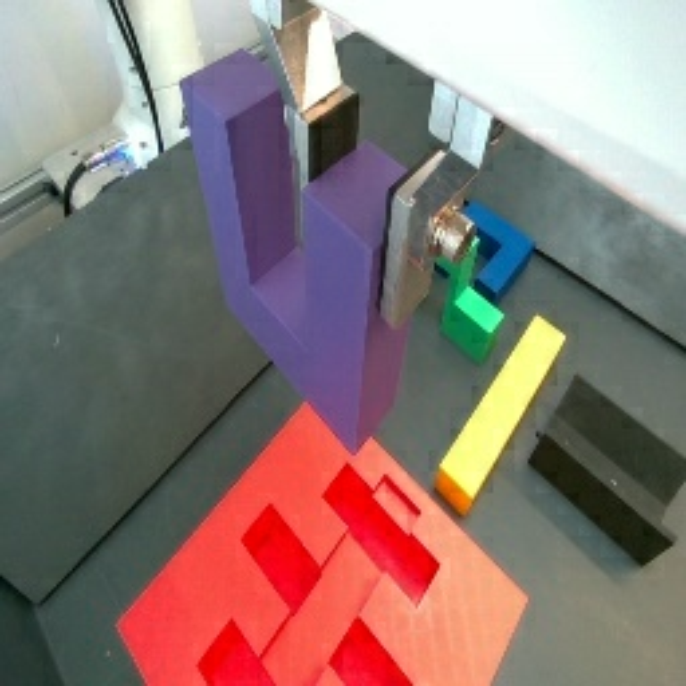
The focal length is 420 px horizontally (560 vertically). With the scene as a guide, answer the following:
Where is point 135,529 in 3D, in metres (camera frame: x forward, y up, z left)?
(0.411, -0.136, 0.197)

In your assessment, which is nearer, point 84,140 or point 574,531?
point 574,531

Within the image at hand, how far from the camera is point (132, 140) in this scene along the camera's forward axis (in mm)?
576

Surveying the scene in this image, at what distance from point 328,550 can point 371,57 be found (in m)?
0.66

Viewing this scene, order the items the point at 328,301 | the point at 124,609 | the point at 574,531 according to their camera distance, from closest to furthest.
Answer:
the point at 328,301, the point at 124,609, the point at 574,531

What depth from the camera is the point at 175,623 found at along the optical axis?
321 millimetres

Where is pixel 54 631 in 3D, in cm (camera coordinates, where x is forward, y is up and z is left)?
(36.8, -19.0, 24.8)

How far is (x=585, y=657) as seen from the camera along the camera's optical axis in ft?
1.17

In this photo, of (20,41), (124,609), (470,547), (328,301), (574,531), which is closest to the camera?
(328,301)

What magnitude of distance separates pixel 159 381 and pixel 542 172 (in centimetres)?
53.3

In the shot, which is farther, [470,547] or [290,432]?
[290,432]

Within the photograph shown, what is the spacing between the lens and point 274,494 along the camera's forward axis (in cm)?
37.0

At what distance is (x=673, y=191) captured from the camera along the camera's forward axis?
0.06 m

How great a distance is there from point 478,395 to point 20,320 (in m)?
0.46

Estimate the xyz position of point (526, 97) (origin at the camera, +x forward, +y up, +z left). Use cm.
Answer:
(6.8, 3.0, -3.1)

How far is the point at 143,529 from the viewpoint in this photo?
411 millimetres

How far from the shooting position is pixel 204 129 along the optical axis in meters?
0.17

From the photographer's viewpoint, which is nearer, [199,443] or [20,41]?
[199,443]

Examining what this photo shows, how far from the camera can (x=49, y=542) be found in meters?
0.38

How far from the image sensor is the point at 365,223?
134 millimetres

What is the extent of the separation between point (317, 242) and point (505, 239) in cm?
48.0

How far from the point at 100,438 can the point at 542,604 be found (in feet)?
1.40

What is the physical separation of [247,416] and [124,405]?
0.12 metres
